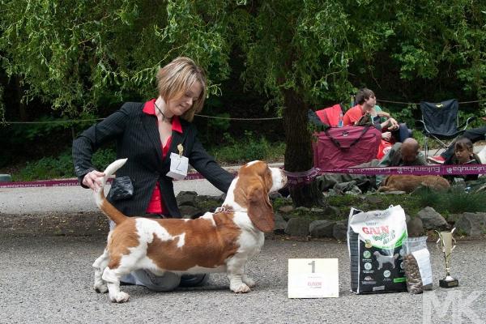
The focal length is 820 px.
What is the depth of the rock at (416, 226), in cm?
847.7
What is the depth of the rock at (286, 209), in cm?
1000.0
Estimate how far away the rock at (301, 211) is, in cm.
989.1
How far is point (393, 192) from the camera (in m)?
11.484
